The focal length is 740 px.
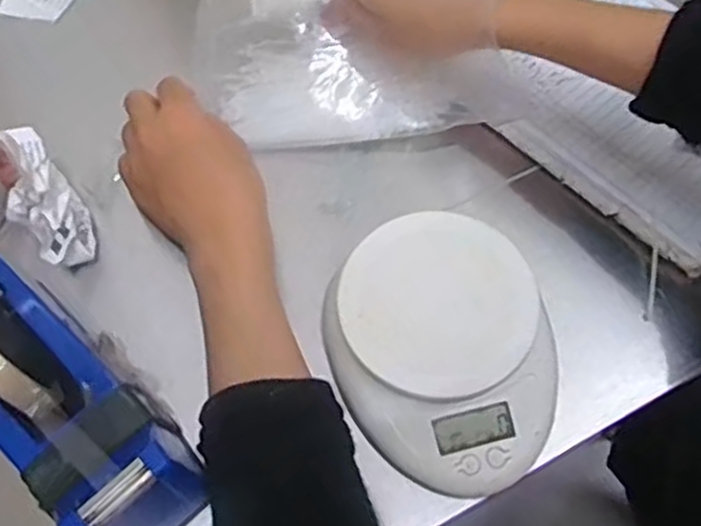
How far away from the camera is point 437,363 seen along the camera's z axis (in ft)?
1.262

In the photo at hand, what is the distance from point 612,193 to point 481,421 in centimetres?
16.8

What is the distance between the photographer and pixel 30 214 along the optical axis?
0.421m

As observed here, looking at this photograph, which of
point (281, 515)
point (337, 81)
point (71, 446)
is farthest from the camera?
point (337, 81)

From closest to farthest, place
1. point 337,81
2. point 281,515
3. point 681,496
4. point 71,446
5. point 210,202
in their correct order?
point 71,446 → point 281,515 → point 210,202 → point 337,81 → point 681,496

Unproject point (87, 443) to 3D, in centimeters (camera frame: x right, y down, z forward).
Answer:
(-11.3, 7.8, 32.2)

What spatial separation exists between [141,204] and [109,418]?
13.8cm

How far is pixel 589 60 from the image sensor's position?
1.317ft

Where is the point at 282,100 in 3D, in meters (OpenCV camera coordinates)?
(-0.043, -0.104, 0.475)

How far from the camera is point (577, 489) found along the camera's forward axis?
1176mm

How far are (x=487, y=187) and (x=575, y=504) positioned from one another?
2.592 feet

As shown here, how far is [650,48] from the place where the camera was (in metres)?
0.382

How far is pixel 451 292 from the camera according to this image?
400 millimetres

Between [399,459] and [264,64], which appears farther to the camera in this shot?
[264,64]

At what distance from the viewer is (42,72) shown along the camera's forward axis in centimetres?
64.0

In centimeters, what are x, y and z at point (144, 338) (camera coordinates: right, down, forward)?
(-19.0, 6.9, 68.9)

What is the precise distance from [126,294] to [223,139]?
12.13 inches

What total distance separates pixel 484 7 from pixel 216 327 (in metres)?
0.230

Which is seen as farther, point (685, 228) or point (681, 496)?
point (681, 496)

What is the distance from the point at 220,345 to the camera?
0.379 meters

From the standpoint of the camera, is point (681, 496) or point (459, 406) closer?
point (459, 406)

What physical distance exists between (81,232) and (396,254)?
0.608ft

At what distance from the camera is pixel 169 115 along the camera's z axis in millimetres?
423
